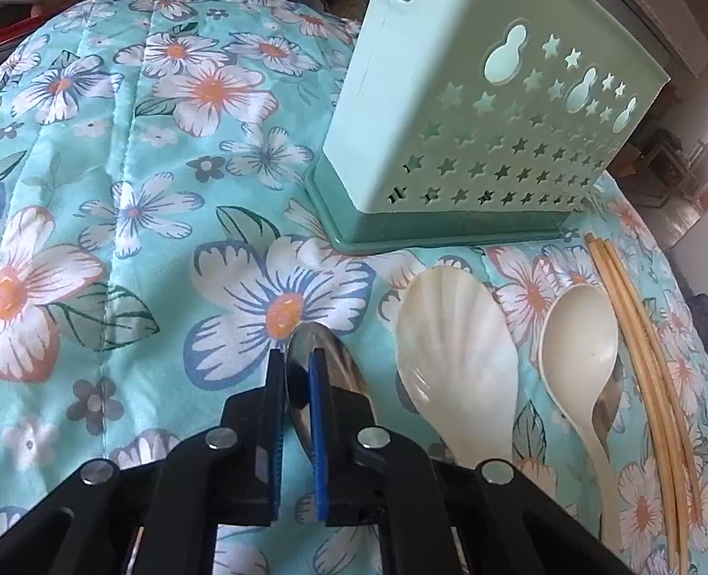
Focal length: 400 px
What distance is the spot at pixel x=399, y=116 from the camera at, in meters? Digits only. 0.132
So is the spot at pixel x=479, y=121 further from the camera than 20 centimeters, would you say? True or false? false
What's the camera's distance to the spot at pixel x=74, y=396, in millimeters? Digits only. 95
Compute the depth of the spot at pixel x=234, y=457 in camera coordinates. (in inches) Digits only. 2.9
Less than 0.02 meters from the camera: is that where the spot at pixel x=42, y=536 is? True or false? false
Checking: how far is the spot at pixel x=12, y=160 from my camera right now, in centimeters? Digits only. 12.4
